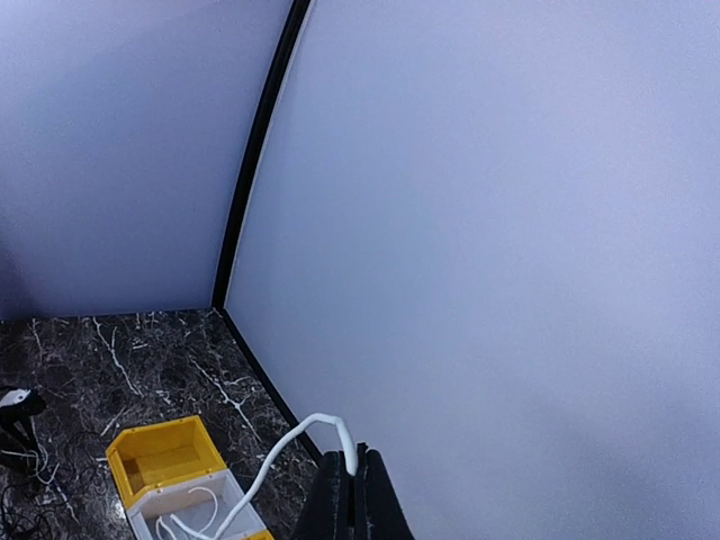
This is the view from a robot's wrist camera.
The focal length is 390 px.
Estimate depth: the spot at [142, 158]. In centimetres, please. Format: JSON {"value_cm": 76.4}
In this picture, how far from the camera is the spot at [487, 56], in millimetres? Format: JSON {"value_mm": 451}
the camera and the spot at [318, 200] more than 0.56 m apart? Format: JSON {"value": true}
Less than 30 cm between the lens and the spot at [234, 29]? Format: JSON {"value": false}
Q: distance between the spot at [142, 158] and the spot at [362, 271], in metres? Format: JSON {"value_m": 0.568}
